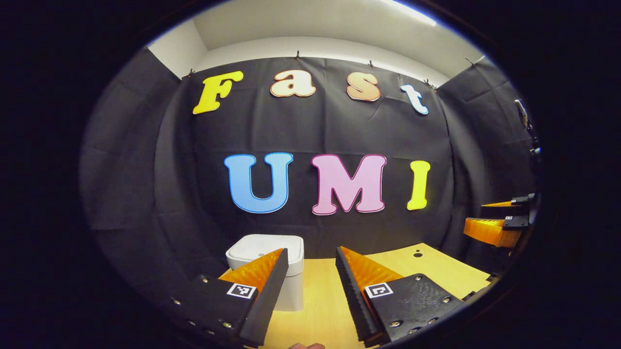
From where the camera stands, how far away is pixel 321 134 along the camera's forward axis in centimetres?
69.2

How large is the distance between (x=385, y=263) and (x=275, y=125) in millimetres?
986

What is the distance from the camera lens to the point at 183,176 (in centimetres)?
65.5

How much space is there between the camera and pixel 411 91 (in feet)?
2.171

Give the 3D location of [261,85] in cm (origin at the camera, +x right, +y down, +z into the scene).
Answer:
(-26.7, -57.3, 67.5)

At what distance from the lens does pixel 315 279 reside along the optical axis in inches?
22.65

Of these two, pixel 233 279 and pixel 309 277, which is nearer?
pixel 233 279

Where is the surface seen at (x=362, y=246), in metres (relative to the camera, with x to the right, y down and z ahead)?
(0.293, 0.438, 0.757)

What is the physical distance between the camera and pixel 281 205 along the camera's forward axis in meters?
0.714

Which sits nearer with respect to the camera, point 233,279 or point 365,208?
point 233,279

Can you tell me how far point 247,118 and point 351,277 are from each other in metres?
0.801

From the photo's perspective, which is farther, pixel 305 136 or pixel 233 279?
pixel 305 136

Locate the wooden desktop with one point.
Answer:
(320, 300)

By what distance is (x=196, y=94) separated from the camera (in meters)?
0.642

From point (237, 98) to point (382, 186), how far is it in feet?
2.989

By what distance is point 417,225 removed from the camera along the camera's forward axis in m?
0.719

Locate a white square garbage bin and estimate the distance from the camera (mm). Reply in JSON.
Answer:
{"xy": [267, 244], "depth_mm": 434}

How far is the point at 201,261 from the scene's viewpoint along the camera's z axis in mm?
671

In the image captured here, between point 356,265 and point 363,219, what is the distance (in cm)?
67.5
